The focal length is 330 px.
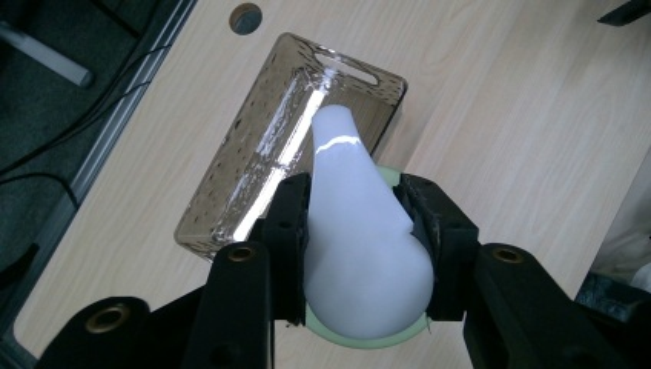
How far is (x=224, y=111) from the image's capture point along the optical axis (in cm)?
45.5

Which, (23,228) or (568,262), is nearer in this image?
(568,262)

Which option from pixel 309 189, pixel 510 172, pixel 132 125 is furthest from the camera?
pixel 132 125

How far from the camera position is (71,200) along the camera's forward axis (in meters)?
1.187

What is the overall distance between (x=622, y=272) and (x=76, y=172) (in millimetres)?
1516

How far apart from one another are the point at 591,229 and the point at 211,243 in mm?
437

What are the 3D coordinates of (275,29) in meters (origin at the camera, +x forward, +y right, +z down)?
(0.458, -0.069, -0.213)

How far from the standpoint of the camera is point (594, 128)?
0.375 meters

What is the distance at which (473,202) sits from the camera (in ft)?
1.264

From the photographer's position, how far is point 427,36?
1.379 ft

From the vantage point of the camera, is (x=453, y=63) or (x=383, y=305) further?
(x=453, y=63)

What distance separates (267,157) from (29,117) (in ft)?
4.512

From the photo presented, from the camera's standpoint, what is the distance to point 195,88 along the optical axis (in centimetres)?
46.7

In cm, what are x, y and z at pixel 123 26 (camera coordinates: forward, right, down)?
(120.3, -73.6, -57.4)

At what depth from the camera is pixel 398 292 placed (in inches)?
3.05

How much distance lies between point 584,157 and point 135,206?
0.563m

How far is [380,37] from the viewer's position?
0.430 m

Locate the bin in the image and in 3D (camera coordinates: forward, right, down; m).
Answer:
(252, 154), at (0.437, -0.096, -0.040)
